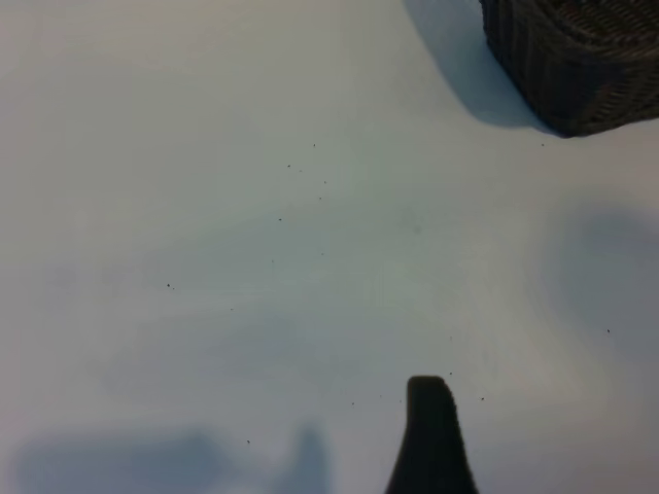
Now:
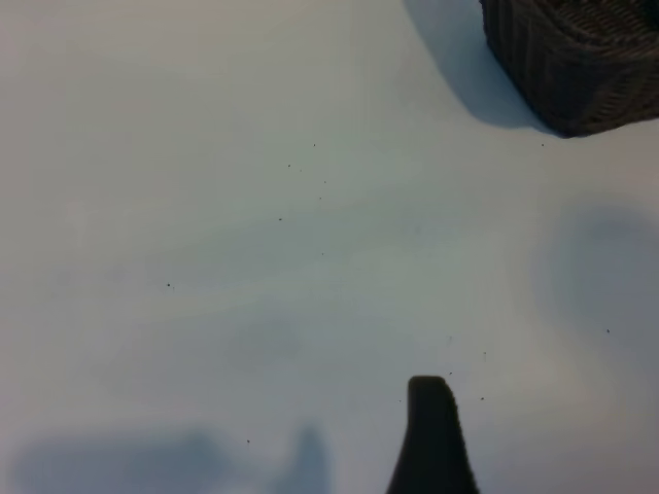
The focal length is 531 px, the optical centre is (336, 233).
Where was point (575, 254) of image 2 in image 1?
[574, 254]
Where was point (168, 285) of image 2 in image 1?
[167, 286]
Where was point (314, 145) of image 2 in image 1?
[314, 145]
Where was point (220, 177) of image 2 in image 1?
[220, 177]
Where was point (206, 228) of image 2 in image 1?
[205, 229]
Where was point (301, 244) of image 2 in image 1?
[300, 244]
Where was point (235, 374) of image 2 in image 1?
[234, 374]
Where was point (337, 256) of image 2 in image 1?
[336, 257]
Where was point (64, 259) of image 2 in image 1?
[63, 260]
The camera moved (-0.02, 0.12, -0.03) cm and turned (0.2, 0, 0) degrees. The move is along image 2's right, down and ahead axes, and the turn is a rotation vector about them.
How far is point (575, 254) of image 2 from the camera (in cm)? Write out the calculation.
In image 1: (574, 254)
Lens distortion: small
Without the rotation = (574, 254) rotated by (-0.2, 0, 0) degrees = (574, 256)
Parallax in y = 256 − 254 = 2 px, too small to triangulate
Estimated depth ≈ 33.0 cm
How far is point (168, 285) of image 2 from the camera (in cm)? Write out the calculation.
In image 1: (167, 286)
Lens distortion: small
Without the rotation = (167, 286) rotated by (-0.2, 0, 0) degrees = (167, 288)
Parallax in y = 288 − 285 = 3 px, too small to triangulate
Estimated depth ≈ 31.9 cm
